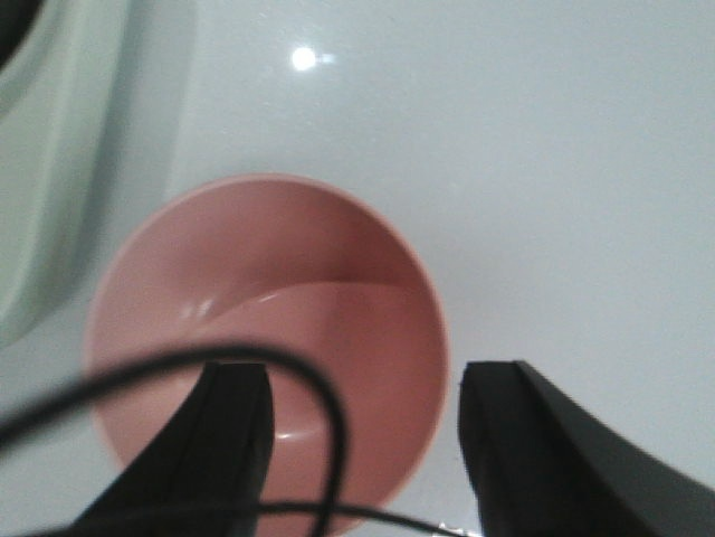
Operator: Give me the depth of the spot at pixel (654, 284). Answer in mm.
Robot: Approx. 249 mm
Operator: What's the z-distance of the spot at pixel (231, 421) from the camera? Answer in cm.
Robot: Approx. 9.2 cm
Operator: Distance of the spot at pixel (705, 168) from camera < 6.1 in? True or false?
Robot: False
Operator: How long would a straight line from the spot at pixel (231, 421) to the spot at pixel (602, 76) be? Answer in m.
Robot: Approx. 0.250 m
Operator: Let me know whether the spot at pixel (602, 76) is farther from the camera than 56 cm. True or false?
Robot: False
